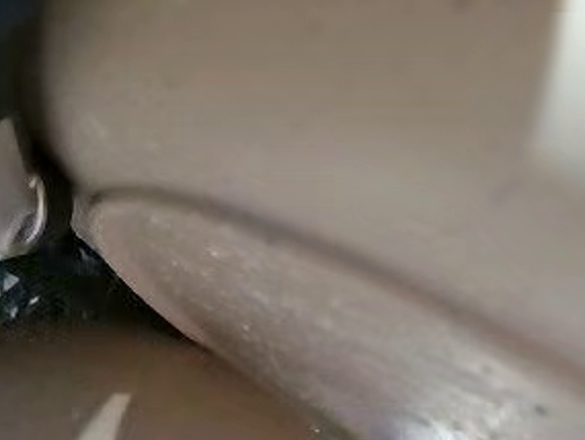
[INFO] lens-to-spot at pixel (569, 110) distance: 5 cm
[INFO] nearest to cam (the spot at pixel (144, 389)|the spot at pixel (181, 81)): the spot at pixel (181, 81)
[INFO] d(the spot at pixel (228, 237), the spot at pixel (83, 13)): 3 cm
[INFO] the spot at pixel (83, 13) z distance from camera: 6 cm
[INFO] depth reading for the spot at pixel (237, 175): 6 cm
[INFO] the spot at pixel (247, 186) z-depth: 6 cm
